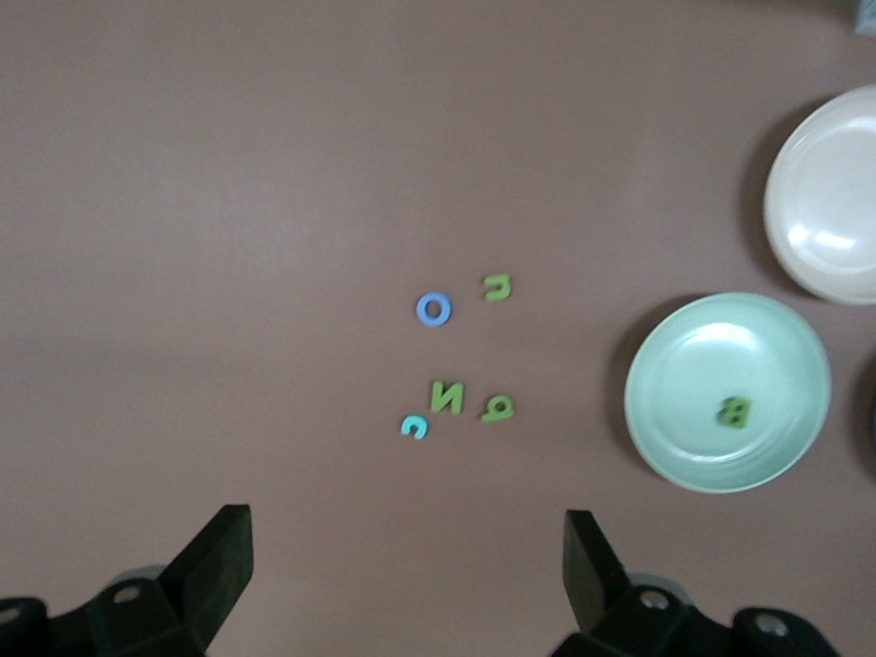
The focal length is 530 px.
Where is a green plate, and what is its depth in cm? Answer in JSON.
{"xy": [728, 382], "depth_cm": 53.2}
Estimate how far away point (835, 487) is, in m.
0.549
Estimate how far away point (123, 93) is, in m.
0.512
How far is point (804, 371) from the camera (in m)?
0.522
